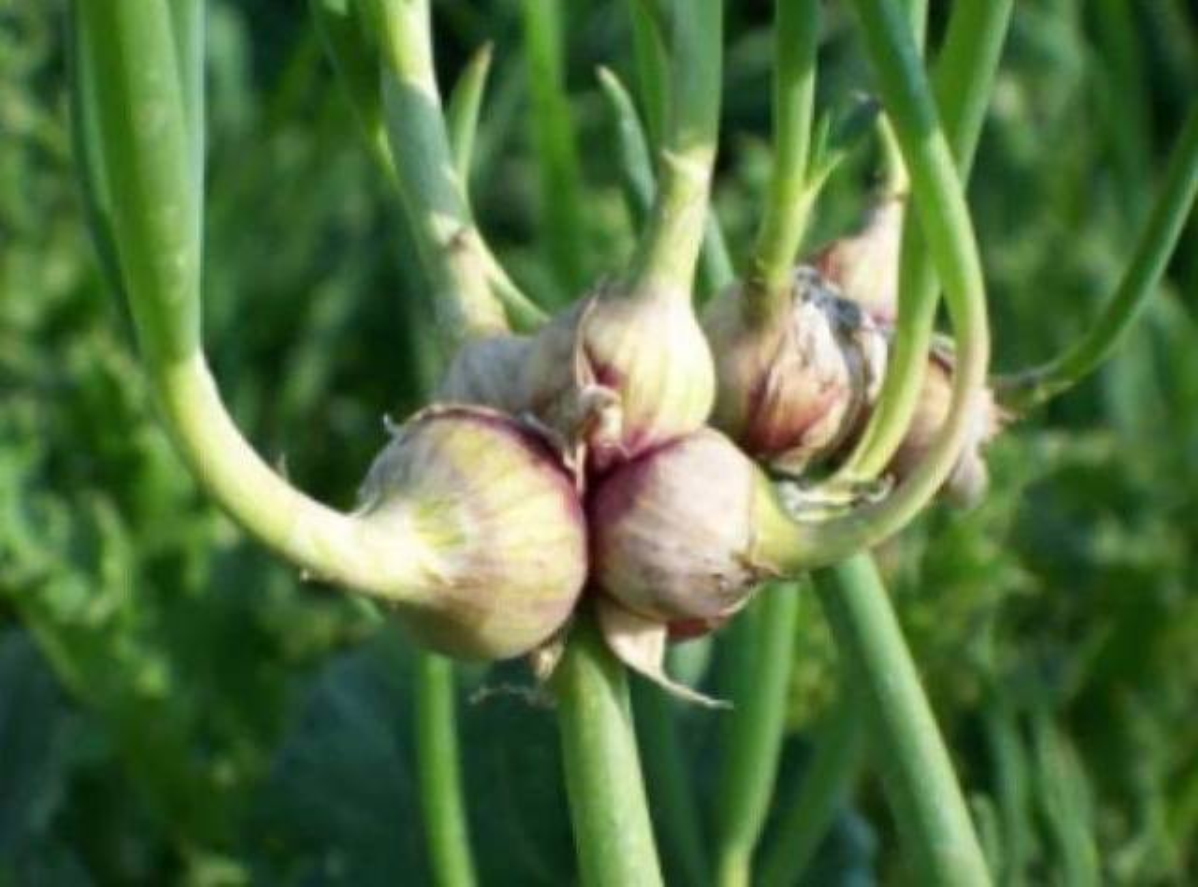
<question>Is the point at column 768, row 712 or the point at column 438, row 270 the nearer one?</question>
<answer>Should be the point at column 438, row 270.</answer>
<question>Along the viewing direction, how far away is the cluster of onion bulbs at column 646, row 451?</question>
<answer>Estimated at 451 mm.</answer>
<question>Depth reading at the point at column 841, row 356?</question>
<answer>Maybe 483 mm.</answer>
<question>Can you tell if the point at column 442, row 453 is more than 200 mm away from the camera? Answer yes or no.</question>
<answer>Yes</answer>
